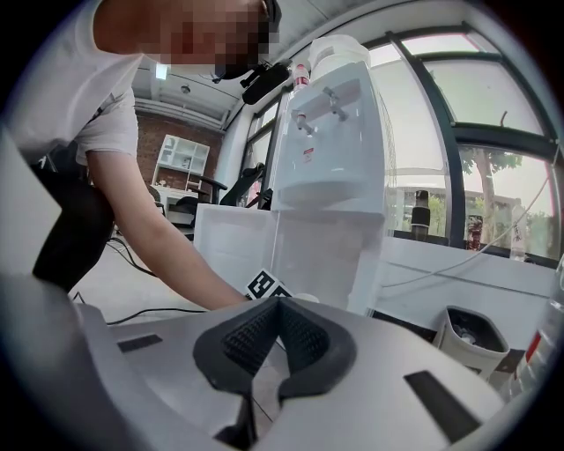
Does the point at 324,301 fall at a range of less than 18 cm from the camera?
no
